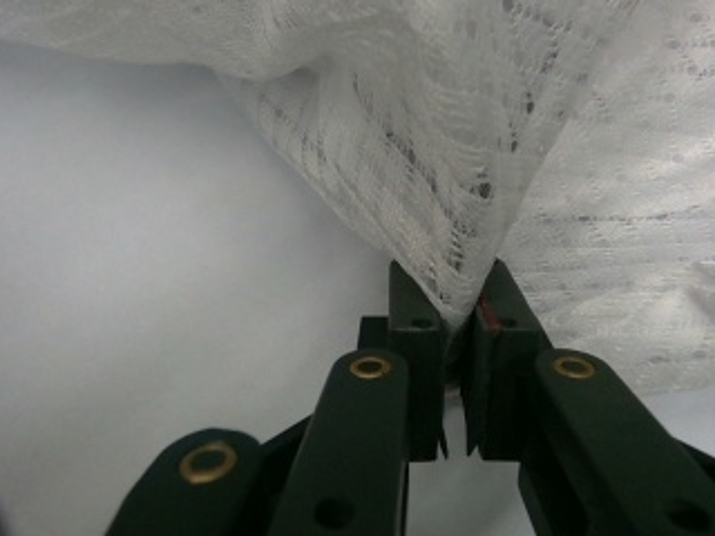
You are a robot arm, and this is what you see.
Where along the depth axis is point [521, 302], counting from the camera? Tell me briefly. Point [521, 302] sits about 7.8 centimeters away.
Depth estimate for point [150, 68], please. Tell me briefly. 14.7 centimeters from the camera.
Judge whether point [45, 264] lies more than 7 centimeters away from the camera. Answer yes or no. yes
